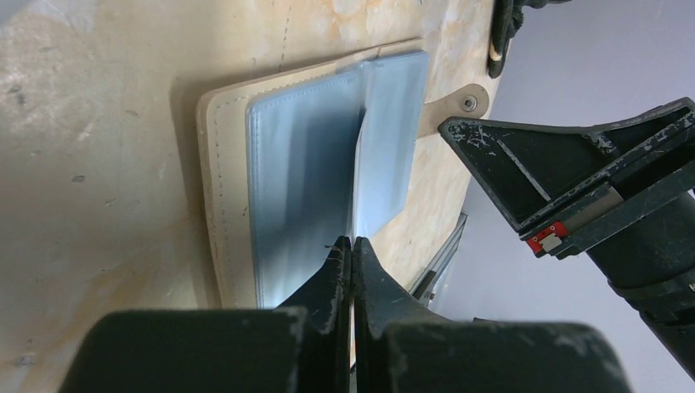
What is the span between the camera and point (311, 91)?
0.400 ft

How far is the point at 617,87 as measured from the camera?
0.53m

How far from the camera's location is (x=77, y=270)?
0.08m

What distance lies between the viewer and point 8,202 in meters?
0.06

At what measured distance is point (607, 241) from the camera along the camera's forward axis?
188 millimetres

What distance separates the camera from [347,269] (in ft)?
0.36

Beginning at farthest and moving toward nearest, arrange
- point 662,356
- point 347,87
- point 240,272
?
1. point 662,356
2. point 347,87
3. point 240,272

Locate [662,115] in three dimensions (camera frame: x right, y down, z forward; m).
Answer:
(0.153, -0.039, 0.174)

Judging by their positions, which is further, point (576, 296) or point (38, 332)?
point (576, 296)

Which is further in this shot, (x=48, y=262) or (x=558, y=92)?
(x=558, y=92)

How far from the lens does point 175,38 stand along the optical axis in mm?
79

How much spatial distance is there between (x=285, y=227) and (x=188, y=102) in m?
0.06

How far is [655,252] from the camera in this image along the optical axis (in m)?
0.18

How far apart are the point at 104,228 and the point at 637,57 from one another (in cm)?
65.7

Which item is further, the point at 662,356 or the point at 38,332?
the point at 662,356

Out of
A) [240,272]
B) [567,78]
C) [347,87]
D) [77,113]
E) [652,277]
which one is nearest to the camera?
[77,113]

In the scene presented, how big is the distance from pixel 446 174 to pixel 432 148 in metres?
0.10

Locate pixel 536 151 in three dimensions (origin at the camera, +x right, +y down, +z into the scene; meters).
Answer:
(0.107, -0.026, 0.206)

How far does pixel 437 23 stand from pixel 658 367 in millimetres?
734

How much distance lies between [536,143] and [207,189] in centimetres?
18.3

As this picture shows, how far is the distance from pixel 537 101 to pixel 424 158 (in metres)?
0.39

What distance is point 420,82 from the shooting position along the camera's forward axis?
0.20 meters

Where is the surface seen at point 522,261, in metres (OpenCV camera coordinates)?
(0.325, 0.120, 0.673)
